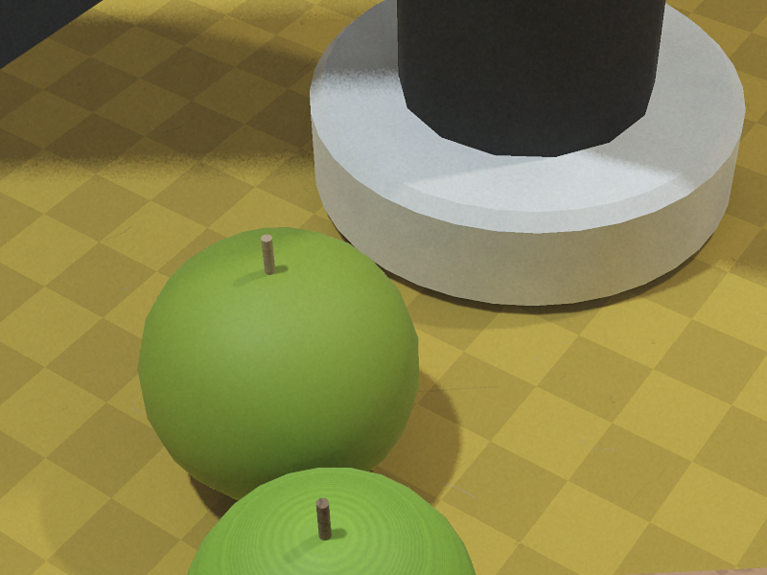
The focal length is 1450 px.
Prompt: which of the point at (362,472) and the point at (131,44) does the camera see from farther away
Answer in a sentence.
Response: Between the point at (362,472) and the point at (131,44), the greater distance from the camera belongs to the point at (131,44).

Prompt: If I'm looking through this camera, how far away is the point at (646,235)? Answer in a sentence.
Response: The point at (646,235) lies at roughly 39.3 cm from the camera.

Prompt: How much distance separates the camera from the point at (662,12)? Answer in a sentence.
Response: The camera sees the point at (662,12) at a depth of 40.0 cm.

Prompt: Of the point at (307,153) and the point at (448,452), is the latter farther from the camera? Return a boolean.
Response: false

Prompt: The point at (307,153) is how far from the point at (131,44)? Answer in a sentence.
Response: The vector from the point at (131,44) to the point at (307,153) has a length of 8.9 cm.

